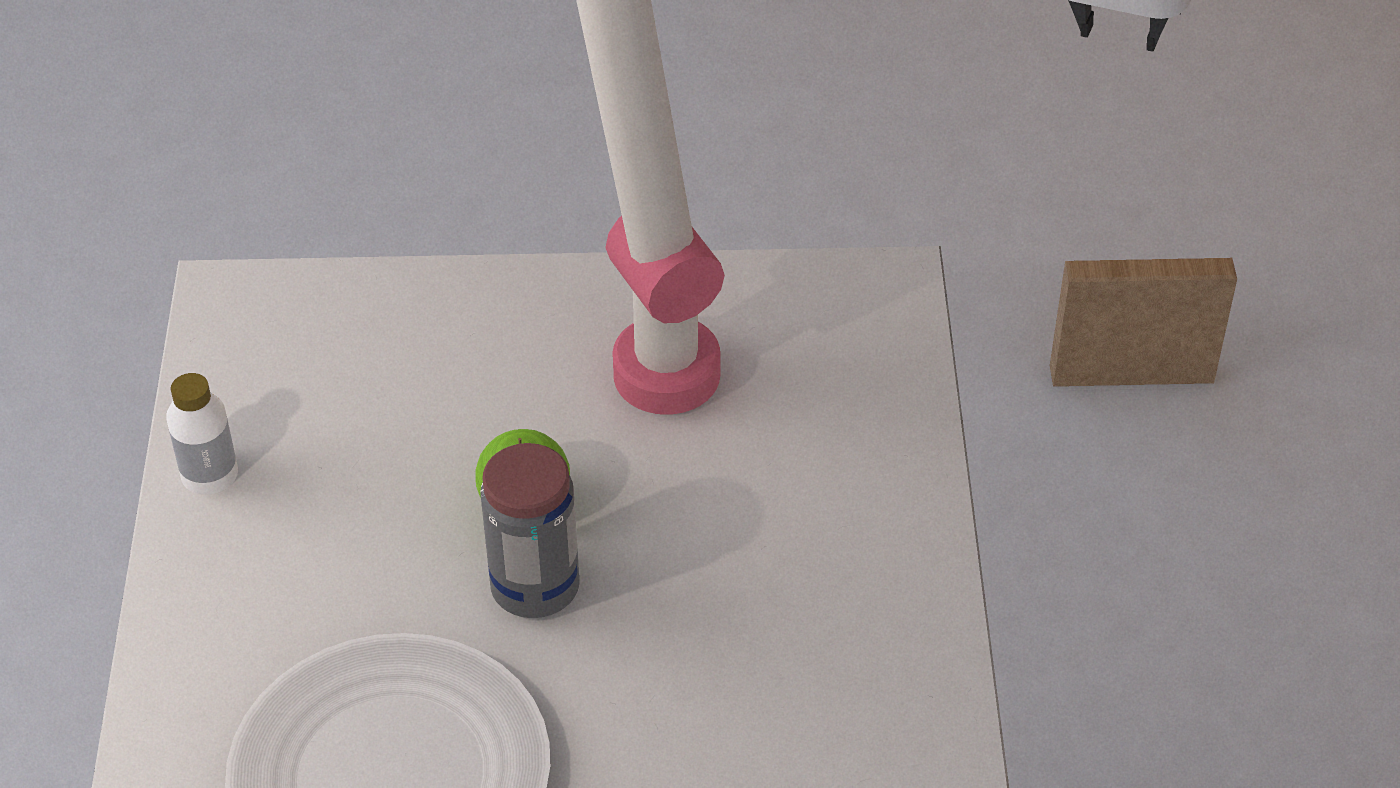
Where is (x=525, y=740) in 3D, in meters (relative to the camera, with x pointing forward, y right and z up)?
(1.865, -0.131, -0.260)

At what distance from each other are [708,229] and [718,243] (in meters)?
0.032

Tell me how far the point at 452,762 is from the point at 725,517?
12.46 inches

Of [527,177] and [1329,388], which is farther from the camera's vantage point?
[527,177]

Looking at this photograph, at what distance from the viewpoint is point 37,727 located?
298.0 centimetres

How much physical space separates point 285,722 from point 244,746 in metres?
0.037

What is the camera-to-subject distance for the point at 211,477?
2.030m

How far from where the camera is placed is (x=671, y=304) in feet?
6.581

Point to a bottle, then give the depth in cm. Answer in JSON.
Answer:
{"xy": [200, 436], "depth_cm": 199.2}

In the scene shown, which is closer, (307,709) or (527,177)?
(307,709)

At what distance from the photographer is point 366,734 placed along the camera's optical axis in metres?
1.881

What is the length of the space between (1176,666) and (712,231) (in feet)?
3.112

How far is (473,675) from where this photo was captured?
6.254 ft

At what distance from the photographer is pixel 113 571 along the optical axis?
10.297 feet

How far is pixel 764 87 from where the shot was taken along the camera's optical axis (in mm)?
3755

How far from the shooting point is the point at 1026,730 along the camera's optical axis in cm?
297.3

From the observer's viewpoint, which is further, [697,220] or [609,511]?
[697,220]

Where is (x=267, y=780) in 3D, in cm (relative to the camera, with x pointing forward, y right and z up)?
(184.6, -32.1, -28.7)
